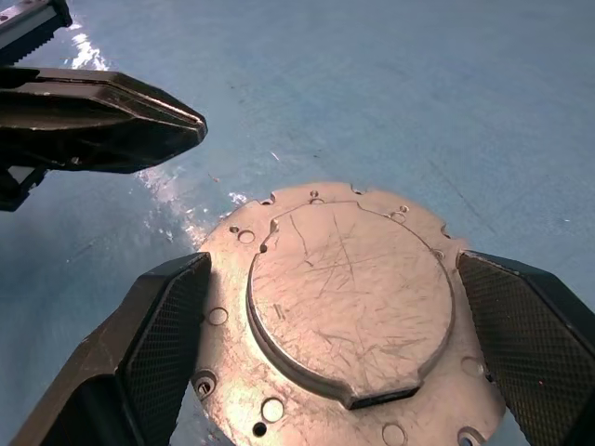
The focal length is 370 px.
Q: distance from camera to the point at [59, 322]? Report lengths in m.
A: 0.16 m
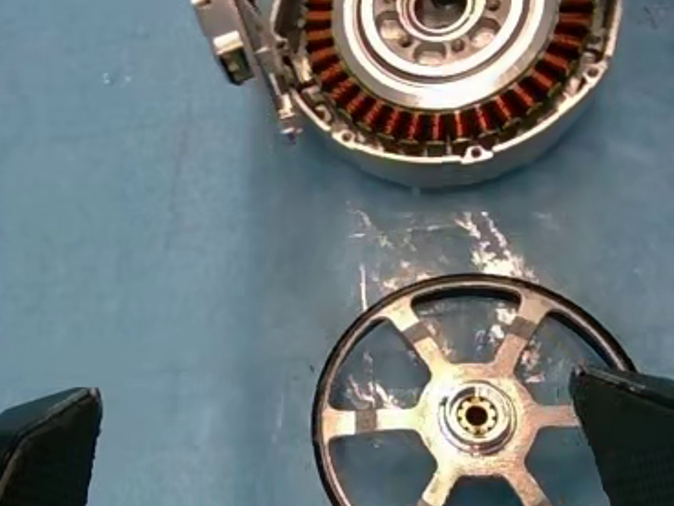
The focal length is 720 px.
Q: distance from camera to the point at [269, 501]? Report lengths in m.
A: 0.21 m
